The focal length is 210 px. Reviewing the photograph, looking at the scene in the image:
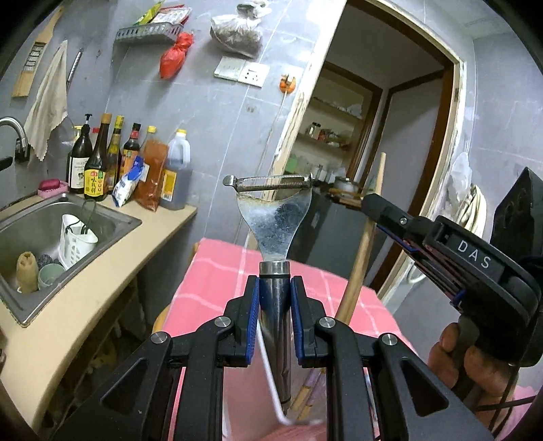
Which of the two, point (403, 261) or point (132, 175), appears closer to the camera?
point (132, 175)

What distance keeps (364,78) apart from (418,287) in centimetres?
192.4

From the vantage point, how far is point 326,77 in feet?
5.361

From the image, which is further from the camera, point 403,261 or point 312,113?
point 312,113

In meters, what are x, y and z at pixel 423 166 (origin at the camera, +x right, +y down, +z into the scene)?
(0.933, -0.386, 0.998)

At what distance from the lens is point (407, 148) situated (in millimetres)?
1184

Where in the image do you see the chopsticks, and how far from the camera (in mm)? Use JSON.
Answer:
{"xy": [363, 244], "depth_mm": 146}

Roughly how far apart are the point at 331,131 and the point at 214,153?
1607 mm

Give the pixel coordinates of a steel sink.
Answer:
(51, 217)

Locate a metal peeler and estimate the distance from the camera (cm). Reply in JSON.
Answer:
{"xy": [275, 217], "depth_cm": 13.7}

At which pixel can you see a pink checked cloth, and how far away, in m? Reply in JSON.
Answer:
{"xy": [217, 278], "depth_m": 0.365}

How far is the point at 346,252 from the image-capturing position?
1212 mm

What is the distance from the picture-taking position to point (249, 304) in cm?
9.3

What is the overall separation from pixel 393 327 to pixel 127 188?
0.824m

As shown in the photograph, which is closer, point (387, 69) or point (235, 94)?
point (235, 94)

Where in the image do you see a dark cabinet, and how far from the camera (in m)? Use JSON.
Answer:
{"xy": [333, 231], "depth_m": 1.148}

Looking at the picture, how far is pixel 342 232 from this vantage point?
1158 millimetres

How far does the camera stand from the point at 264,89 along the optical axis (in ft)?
1.866

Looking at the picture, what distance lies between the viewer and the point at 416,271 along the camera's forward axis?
32.46 inches

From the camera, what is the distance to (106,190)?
49.1 cm

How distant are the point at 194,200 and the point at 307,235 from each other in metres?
0.800

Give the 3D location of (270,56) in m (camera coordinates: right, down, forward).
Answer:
(-0.008, -0.579, 0.521)

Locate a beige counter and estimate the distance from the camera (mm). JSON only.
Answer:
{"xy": [102, 271], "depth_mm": 268}
